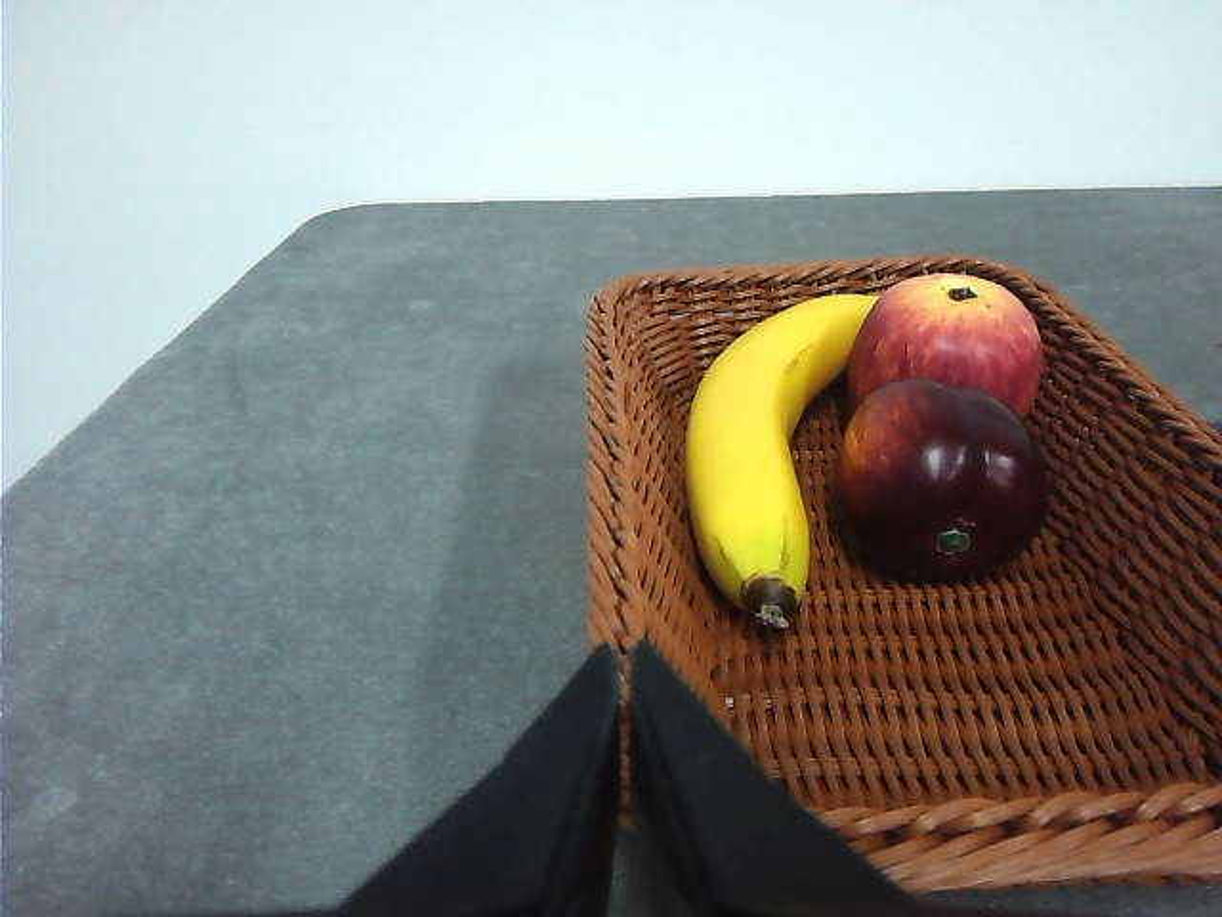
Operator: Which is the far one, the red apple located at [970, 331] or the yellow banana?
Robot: red apple
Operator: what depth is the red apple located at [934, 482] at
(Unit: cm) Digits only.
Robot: 27.0
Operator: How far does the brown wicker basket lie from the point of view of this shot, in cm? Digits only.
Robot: 25.0
